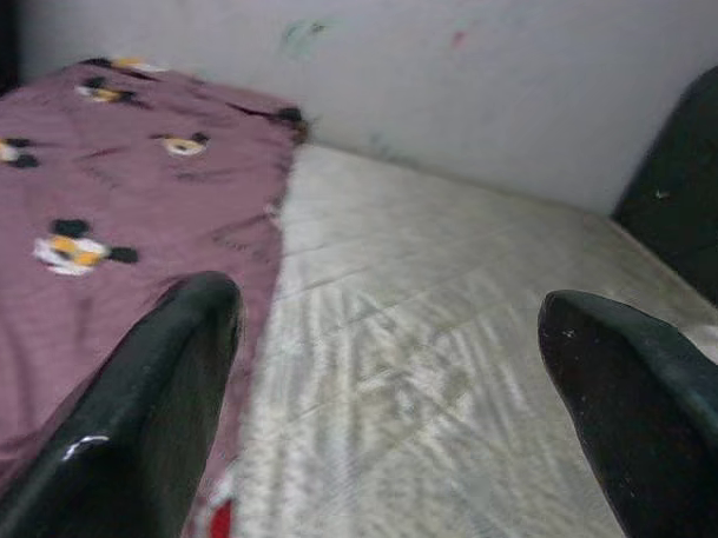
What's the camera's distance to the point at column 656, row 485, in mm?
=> About 67 mm.
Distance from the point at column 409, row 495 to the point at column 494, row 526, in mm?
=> Looks like 93 mm.
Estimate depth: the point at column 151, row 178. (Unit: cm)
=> Its depth is about 89.3 cm.
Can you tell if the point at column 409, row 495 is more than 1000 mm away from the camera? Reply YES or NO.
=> NO
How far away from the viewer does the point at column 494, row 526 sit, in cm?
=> I'd say 49.6 cm.
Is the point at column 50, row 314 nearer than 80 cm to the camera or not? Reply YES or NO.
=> YES
